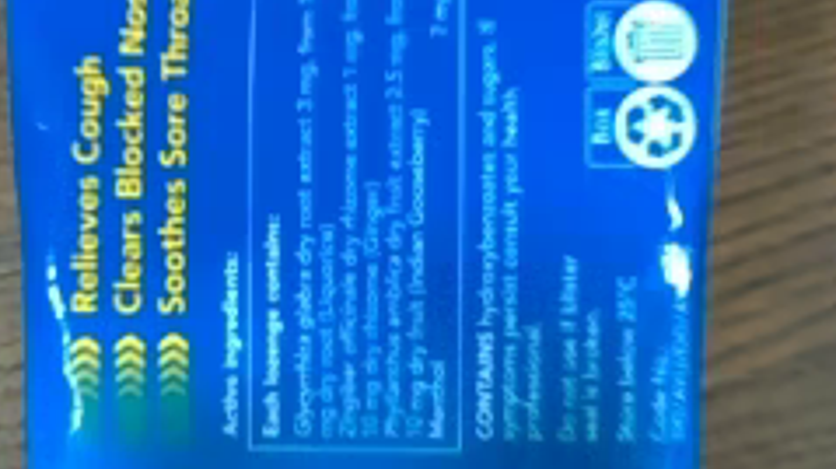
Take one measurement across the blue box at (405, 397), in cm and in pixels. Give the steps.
Actual size ≈ 7.3 cm
Edge pixels: (29, 397), (697, 397)
Apparent size = 697 − 29 = 668 px
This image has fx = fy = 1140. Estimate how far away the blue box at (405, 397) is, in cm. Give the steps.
Depth = focal length × actual size / apparent size = 1140 × 7.3 / 668 = 12.5 cm
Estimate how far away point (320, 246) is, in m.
0.122
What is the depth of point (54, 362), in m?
0.123
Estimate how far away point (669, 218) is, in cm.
12.1
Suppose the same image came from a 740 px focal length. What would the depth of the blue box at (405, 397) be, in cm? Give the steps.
Depth = focal length × actual size / apparent size = 740 × 7.3 / 668 = 8.1 cm
